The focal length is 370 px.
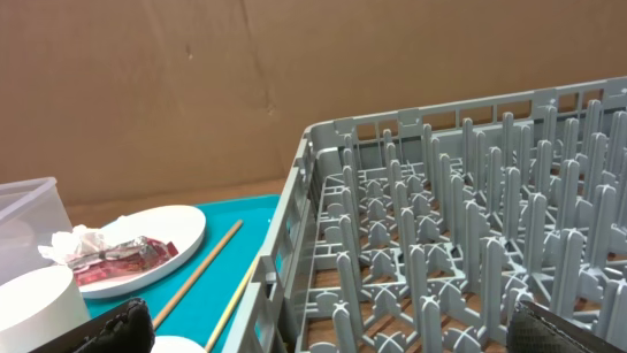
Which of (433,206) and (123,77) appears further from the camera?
(123,77)

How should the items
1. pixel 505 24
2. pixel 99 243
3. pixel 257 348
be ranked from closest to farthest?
pixel 257 348 < pixel 99 243 < pixel 505 24

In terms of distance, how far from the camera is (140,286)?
1.401ft

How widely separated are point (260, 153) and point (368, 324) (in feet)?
1.318

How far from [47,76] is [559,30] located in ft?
2.601

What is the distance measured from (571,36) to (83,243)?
2.274 feet

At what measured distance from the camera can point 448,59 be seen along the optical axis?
543mm

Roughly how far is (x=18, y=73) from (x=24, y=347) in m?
0.531

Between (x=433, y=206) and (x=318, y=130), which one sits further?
(x=318, y=130)

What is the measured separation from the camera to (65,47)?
0.606 metres

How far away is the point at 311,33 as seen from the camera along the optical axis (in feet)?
1.816

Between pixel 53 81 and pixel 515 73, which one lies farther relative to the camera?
pixel 53 81

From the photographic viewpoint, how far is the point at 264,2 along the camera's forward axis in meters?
0.543

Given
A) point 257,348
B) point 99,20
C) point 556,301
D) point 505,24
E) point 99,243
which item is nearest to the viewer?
point 257,348

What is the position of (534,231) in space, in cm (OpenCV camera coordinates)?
(18.6, 4.6, 30.4)

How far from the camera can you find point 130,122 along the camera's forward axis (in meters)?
0.650

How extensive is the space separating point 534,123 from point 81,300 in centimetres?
58.1

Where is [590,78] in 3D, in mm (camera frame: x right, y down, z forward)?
(405, -143, 527)

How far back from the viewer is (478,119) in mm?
536

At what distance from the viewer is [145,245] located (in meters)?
0.427

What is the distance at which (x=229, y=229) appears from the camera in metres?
0.517

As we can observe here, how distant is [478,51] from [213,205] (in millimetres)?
453

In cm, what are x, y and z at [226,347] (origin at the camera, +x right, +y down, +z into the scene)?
(-4.6, 9.1, 19.8)
